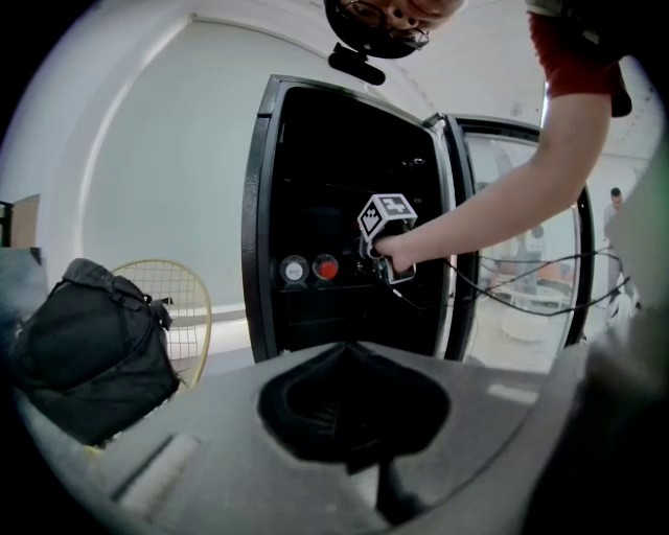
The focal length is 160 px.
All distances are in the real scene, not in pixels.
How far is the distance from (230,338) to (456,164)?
89.8 centimetres

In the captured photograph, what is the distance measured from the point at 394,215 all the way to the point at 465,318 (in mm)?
260

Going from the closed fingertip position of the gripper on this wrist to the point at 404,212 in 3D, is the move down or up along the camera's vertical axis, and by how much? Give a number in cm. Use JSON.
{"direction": "up", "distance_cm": 14.5}

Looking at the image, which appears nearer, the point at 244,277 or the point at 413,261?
the point at 244,277

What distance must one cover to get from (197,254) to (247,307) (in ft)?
2.062

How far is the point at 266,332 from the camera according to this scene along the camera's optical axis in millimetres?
191

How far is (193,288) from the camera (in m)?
0.537

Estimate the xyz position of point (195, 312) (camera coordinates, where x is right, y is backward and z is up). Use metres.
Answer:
(-0.639, -0.540, -0.210)

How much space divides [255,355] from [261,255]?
14.1cm

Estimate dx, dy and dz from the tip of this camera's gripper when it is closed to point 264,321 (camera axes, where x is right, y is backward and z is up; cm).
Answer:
(-10.6, -8.0, -2.0)

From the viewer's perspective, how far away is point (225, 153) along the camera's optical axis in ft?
1.831

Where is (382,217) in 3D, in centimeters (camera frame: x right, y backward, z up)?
(7.0, -24.9, 8.0)

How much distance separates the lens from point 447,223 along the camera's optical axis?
0.189 metres

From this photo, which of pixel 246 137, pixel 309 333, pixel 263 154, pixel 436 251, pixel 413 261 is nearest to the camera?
pixel 263 154

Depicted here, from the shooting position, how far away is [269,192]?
179mm

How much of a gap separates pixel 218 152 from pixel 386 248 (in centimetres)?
87.3

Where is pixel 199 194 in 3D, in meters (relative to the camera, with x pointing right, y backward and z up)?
(-0.621, -0.523, 0.315)

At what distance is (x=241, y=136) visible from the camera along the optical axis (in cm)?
58.7

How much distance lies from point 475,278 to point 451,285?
5.2 cm

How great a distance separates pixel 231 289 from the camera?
25.44 inches

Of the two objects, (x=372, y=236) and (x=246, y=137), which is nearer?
(x=372, y=236)

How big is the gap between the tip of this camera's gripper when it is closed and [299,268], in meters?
0.198

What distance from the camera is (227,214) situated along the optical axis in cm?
61.0

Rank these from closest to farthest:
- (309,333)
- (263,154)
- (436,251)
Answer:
(263,154)
(436,251)
(309,333)

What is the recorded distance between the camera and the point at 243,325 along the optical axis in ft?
2.125

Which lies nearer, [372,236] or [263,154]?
[263,154]

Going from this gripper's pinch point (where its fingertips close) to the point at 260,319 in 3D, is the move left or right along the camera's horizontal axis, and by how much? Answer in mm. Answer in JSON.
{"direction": "left", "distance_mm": 111}
